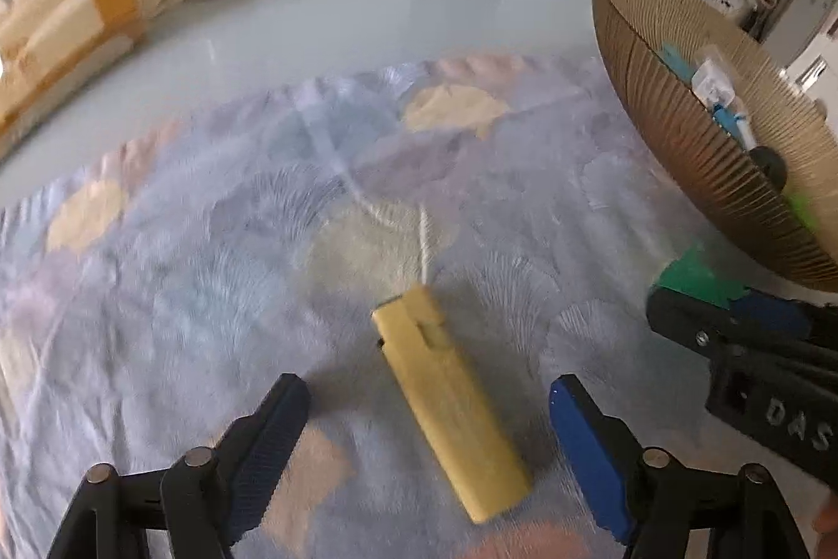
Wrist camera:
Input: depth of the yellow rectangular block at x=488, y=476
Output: around 10.4 centimetres
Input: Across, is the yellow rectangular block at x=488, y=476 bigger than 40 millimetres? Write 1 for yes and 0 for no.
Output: 0
